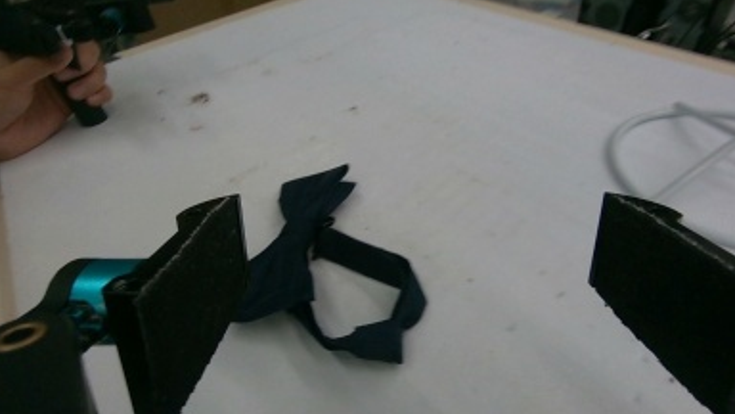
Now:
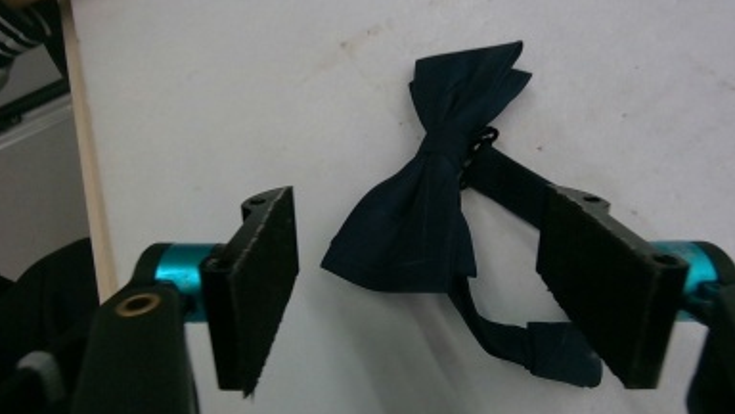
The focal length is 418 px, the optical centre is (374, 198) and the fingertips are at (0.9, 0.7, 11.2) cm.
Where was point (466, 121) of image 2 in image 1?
[310, 213]
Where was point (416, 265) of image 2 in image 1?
[274, 299]
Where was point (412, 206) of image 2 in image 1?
[274, 266]
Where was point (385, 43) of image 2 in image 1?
[261, 176]
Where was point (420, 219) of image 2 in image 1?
[277, 271]
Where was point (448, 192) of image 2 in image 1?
[296, 252]
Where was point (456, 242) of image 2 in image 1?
[303, 283]
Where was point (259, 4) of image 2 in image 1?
[167, 159]
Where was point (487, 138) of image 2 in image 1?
[327, 224]
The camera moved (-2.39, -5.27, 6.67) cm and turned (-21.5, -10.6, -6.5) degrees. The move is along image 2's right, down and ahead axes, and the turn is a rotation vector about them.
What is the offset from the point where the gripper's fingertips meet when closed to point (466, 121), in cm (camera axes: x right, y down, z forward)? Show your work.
Match in image 1: (310, 213)
Lens distortion: small
With the camera's turn undone = (310, 213) rotated by (21.5, 10.6, 6.5) degrees = (395, 48)
Shift in y = 48 - 121 = -73 px
Pixels from centre = 48 - 198 = -150 px
Depth = (focal length * move down - pixels from centre * move ahead) / shift = (418 * (-5.27) - (-150) * 6.67) / (-73) = (-2202.86 - (-1000.5)) / (-73) = -1202.36 / (-73) = 16.5 cm
Right of the camera = (x - centre x) * depth / focal length = (466 - 374) * 16.5 / 418 = 3.6 cm
Down from the camera = (y - centre y) * depth / focal length = (121 - 198) * 16.5 / 418 = -3.0 cm
From the fingertips = (right, down, depth) - fingertips = (3.6, -3.0, 16.5) - (0.9, 0.7, 11.2) = (2.7, -3.7, 5.3) cm
Between the fingers? no
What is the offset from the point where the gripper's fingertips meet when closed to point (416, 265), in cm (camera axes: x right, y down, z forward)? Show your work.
Match in image 1: (274, 299)
Lens distortion: small
With the camera's turn undone = (274, 299) rotated by (21.5, 10.6, 6.5) degrees = (353, 132)
Shift in y = 132 - 265 = -133 px
Pixels from centre = 132 - 198 = -66 px
Depth = (focal length * move down - pixels from centre * move ahead) / shift = (418 * (-5.27) - (-66) * 6.67) / (-133) = (-2202.86 - (-440.22)) / (-133) = -1762.64 / (-133) = 13.3 cm
Right of the camera = (x - centre x) * depth / focal length = (416 - 374) * 13.3 / 418 = 1.3 cm
Down from the camera = (y - centre y) * depth / focal length = (265 - 198) * 13.3 / 418 = 2.1 cm
From the fingertips = (right, down, depth) - fingertips = (1.3, 2.1, 13.3) - (0.9, 0.7, 11.2) = (0.4, 1.4, 2.1) cm
Between the fingers? no
